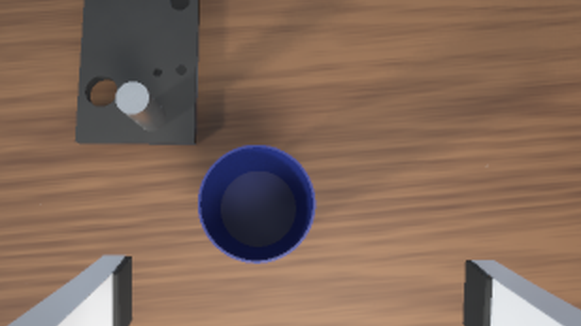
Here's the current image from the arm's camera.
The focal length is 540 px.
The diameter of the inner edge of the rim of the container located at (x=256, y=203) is 7.1 cm.
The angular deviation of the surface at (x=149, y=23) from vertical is 90 deg.
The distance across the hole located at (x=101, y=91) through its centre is 2.7 cm.
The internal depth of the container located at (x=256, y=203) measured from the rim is 10.5 cm.
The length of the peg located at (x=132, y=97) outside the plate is 6.8 cm.
